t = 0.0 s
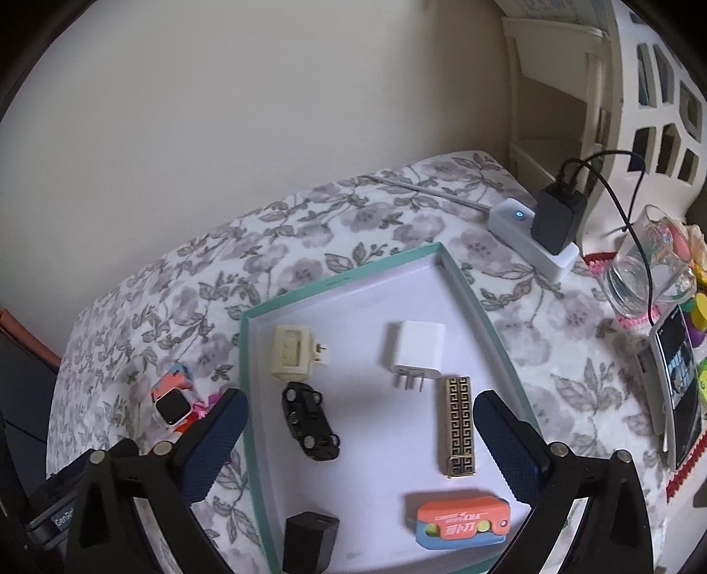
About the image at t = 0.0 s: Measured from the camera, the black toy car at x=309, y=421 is 20.4 cm away.
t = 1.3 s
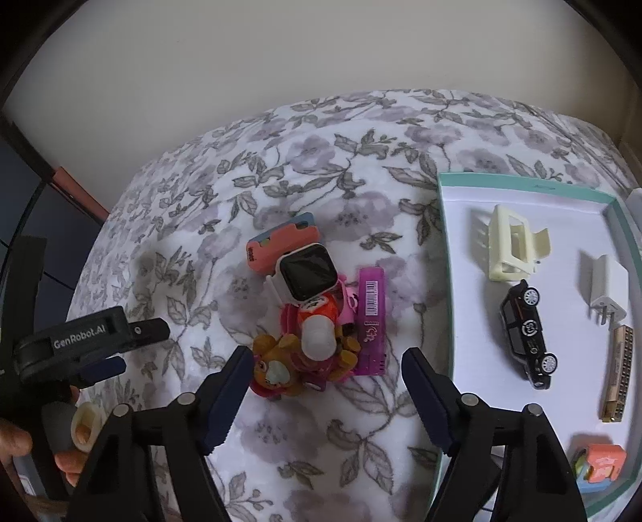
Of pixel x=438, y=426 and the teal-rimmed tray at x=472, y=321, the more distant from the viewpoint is the teal-rimmed tray at x=472, y=321.
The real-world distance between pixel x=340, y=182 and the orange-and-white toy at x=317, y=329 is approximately 17.6 cm.
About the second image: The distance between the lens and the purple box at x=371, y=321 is 16.9 cm.
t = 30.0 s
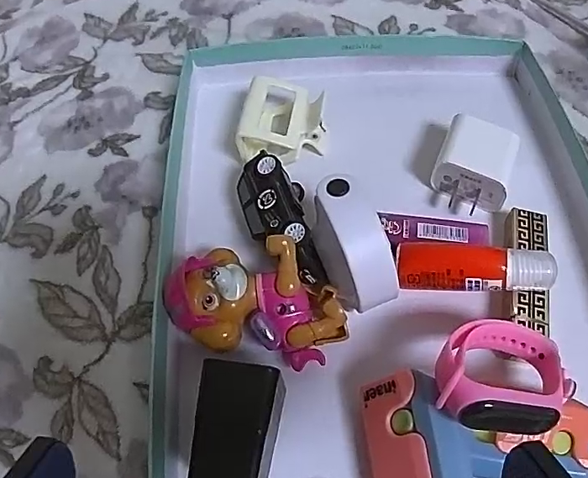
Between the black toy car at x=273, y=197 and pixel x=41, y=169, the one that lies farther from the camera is pixel x=41, y=169.
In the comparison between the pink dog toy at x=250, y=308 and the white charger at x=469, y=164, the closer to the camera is the pink dog toy.
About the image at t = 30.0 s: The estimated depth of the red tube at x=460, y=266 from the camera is 22.6 cm.
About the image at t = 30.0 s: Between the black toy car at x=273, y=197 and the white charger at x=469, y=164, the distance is 10.4 cm.
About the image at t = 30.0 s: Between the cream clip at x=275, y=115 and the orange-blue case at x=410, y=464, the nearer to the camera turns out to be the orange-blue case.
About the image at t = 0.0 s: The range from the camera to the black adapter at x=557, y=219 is 19.6 cm.
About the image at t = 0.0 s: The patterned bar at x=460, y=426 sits 18.3 cm from the camera.
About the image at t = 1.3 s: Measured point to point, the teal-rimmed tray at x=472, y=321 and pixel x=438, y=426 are 11.0 cm apart.
